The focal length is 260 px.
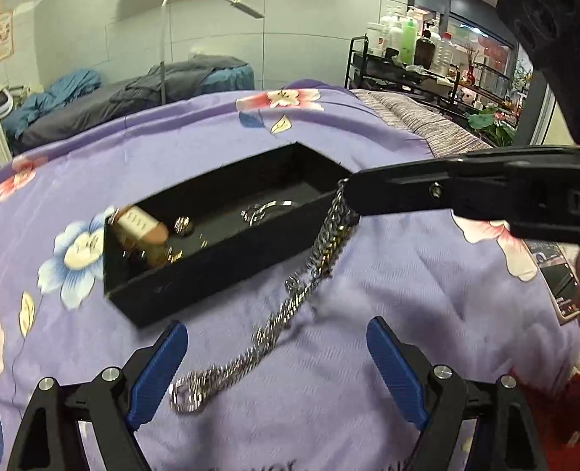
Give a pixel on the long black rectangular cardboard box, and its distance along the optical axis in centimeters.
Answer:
(210, 273), 15.7 centimeters

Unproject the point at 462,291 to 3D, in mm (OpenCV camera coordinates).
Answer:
(126, 38, 154)

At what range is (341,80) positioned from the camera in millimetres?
1200

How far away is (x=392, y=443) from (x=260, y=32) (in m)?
1.565

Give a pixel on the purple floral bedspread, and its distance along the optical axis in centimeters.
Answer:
(404,285), 16.5 centimeters

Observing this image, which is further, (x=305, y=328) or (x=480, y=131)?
(x=480, y=131)

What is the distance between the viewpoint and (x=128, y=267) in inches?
7.21

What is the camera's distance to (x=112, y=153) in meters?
0.360

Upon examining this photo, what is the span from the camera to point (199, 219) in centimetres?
22.8

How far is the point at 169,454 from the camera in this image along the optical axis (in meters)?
0.091

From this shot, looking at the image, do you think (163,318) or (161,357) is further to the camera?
(163,318)

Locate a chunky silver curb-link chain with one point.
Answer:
[278,327]

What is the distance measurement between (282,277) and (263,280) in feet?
0.045

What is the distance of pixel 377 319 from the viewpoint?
107 millimetres

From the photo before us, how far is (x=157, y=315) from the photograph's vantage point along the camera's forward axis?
0.150 m

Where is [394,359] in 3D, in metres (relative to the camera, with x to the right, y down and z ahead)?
(0.040, 0.046, 0.083)

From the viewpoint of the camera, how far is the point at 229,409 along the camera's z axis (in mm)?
116

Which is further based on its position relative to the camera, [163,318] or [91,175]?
[91,175]

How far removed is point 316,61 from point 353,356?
143.2 cm

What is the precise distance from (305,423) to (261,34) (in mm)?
1538
